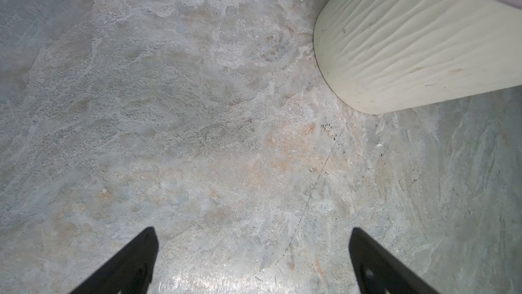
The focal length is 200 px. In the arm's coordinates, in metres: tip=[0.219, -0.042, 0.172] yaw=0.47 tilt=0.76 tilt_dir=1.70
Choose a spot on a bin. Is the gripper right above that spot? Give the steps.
Bin: at (405, 45)
Where the gripper would land: (211, 197)
Gap right in the picture ≈ 0.186 m
Gap up in the picture ≈ 0.151 m
Picture right, in the arm's axes = (cos(yaw), sin(yaw)) = (cos(0.47), sin(0.47)) = (0.892, 0.453)
Picture up, in the arm's axes = (-sin(yaw), cos(yaw)) = (-0.453, 0.892)
Move = gap right × picture right + gap up × picture up = 0.186 × (0.892, 0.453) + 0.151 × (-0.453, 0.892) = (0.098, 0.219) m
Target = tip + move = (0.219, -0.042) + (0.098, 0.219) = (0.317, 0.177) m
Length of the move = √(0.098² + 0.219²) = 0.240 m
Lined up (within 0.02 m)? 0.240 ≥ 0.02, so no
